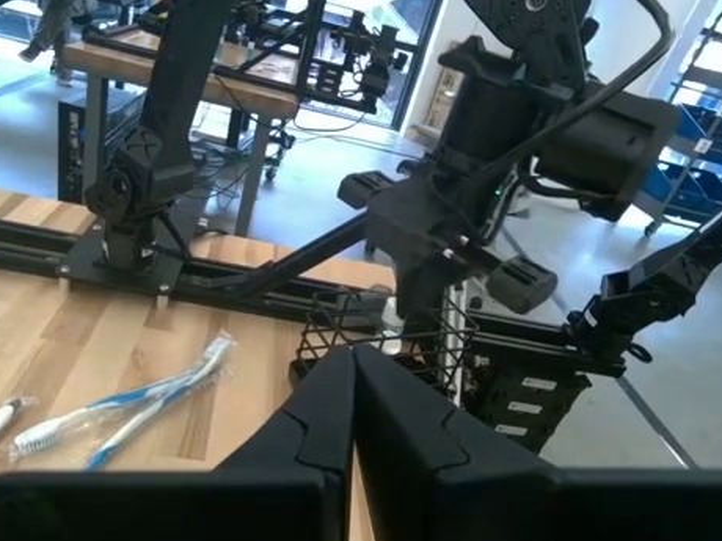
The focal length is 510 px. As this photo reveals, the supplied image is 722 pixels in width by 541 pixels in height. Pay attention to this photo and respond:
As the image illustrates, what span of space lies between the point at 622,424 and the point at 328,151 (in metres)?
2.83

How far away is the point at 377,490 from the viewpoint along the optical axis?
0.09 meters

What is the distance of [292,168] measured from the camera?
3.50 m

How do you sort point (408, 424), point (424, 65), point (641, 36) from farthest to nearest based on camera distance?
point (424, 65) > point (641, 36) > point (408, 424)

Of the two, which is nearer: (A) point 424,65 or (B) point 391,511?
(B) point 391,511

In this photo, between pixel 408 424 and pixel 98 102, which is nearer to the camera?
pixel 408 424

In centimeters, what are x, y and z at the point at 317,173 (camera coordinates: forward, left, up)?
(357.4, 31.4, 68.3)

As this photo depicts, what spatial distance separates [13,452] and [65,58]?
1.61m

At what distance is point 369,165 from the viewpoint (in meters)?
4.05

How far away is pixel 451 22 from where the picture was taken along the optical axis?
4.17m

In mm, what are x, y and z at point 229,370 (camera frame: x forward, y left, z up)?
(495, 131, -100)

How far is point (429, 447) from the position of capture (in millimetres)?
64

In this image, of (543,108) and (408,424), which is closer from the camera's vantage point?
(408,424)

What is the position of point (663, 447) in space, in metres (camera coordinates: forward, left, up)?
(2.113, -1.182, -0.701)

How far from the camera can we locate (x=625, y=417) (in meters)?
2.23

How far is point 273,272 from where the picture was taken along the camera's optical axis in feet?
1.88

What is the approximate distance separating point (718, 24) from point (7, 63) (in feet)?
17.59

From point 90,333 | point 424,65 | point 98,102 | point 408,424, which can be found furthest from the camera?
point 424,65

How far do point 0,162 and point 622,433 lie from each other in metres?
3.19

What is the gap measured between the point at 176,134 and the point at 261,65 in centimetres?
160.8

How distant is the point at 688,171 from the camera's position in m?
4.03

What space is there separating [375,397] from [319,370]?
1.3cm

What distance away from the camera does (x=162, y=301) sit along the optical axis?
0.54 m
